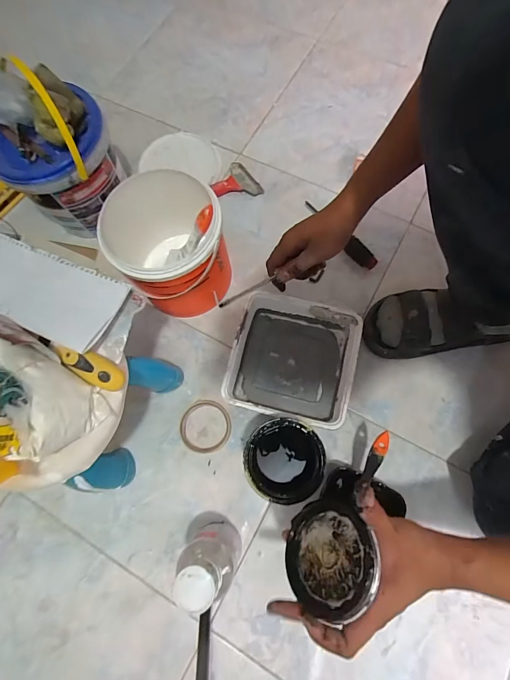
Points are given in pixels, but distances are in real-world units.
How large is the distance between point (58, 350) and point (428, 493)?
572 millimetres

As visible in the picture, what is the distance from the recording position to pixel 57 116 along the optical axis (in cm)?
51.2

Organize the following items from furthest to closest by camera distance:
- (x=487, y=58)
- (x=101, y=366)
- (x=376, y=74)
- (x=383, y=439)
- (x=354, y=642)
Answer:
(x=376, y=74), (x=383, y=439), (x=101, y=366), (x=354, y=642), (x=487, y=58)

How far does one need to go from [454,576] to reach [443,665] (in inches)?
11.72

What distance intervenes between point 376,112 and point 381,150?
19.11 inches

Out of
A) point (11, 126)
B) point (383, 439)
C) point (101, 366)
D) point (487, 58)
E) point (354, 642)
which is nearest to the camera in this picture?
point (487, 58)

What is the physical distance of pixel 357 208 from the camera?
444 millimetres

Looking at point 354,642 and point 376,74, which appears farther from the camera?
point 376,74

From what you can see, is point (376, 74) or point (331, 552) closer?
point (331, 552)

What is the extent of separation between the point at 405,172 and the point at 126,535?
66.4 centimetres

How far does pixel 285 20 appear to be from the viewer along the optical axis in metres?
0.86

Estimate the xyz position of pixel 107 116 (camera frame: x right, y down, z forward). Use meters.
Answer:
(-0.335, -0.510, 0.792)

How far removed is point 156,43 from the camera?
82.8cm

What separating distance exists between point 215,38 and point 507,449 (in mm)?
1052

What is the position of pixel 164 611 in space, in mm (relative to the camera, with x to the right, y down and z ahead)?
(-136, 407, 520)

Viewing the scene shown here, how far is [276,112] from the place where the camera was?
0.80 meters

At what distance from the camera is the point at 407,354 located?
597 mm

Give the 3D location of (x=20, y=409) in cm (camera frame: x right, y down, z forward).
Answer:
(-23.6, 7.0, 35.0)

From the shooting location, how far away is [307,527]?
368 millimetres

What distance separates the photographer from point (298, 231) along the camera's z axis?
47.7cm

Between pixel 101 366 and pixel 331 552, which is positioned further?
pixel 101 366

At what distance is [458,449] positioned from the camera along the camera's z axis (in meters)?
0.57

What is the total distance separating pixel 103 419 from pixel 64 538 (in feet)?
1.00
